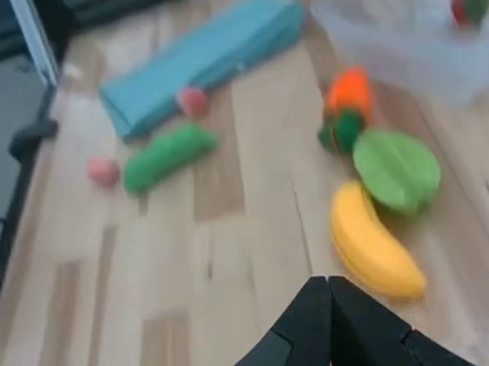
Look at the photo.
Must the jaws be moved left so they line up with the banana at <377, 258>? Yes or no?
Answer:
no
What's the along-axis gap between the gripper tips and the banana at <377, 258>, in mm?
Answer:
142
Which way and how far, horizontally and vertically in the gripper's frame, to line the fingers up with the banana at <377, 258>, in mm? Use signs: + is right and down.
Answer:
[44, 59]
